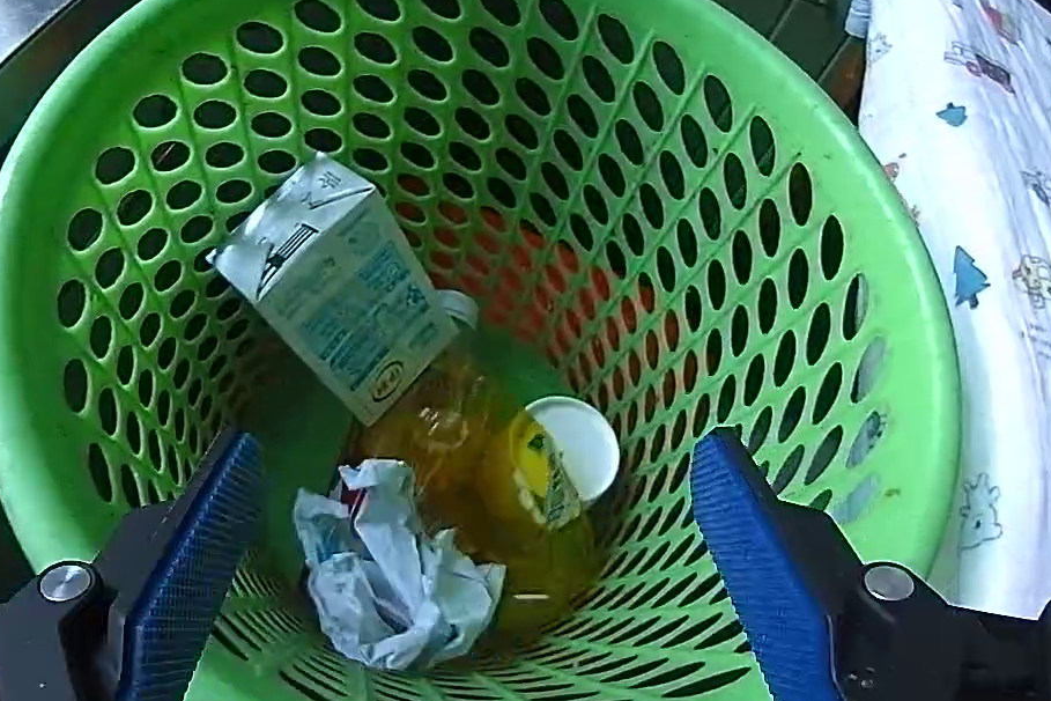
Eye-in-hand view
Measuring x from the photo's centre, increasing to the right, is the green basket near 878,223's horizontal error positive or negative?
Positive

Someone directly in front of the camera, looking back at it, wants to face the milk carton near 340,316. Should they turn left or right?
Right

